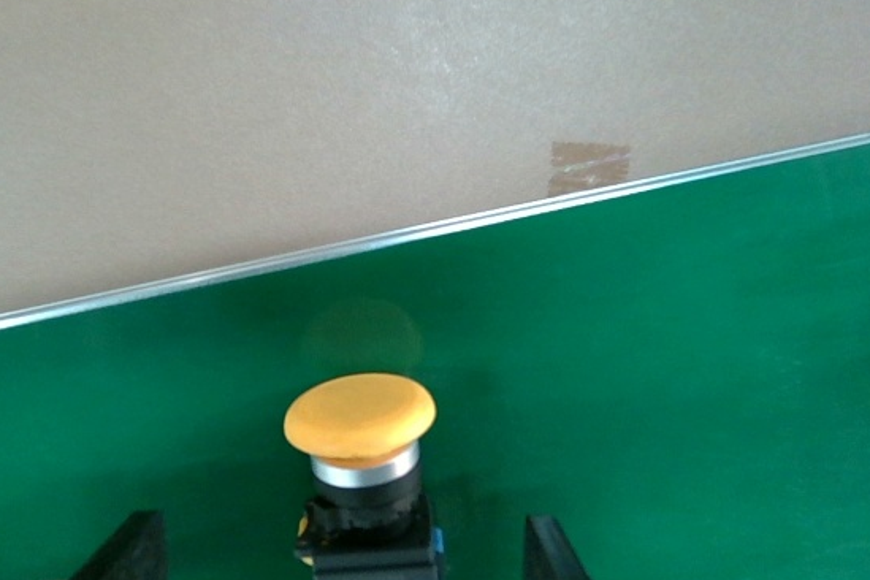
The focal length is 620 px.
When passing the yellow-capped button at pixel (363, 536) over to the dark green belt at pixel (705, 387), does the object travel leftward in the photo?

no

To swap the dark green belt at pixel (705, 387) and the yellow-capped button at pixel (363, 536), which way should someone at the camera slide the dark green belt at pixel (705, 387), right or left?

left

